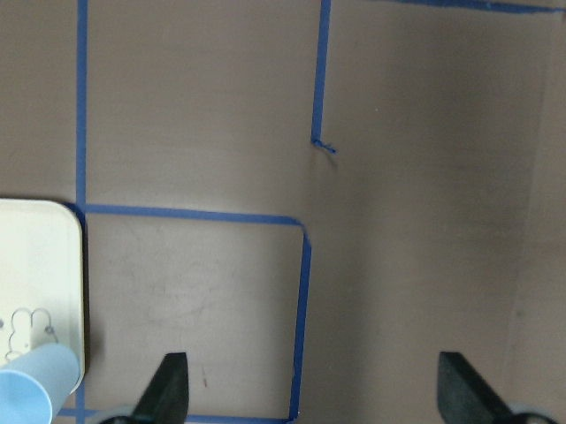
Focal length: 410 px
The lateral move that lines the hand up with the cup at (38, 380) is 238 millimeters left.
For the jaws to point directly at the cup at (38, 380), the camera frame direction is down.
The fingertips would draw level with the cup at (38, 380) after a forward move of 197 millimeters.
